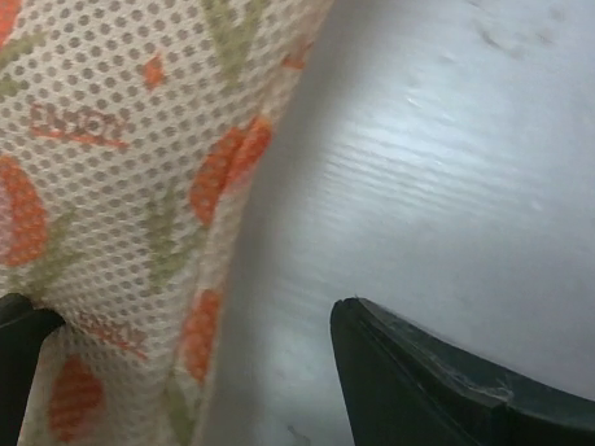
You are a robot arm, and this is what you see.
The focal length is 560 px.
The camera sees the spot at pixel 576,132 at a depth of 14.9 cm.
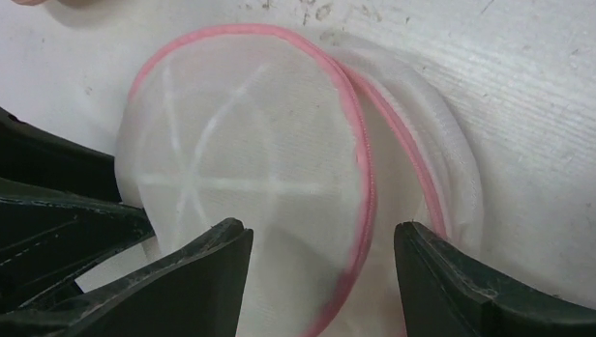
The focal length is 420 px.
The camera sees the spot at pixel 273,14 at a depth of 23.6 cm.
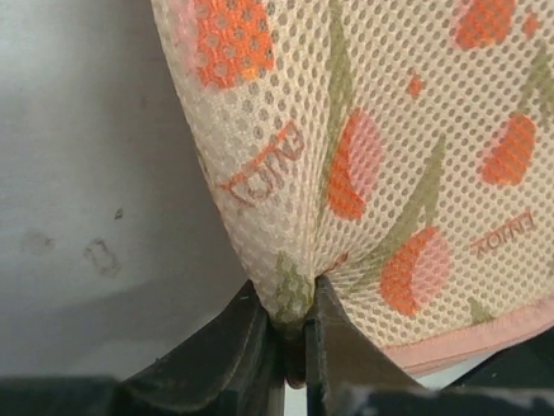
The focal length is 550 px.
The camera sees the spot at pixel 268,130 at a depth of 10.6 cm.
